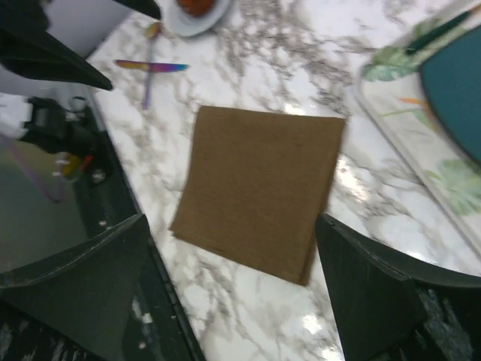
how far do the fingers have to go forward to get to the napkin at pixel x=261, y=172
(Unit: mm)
226 mm or so.
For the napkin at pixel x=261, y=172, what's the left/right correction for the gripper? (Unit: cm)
Roughly 3.7 cm right.
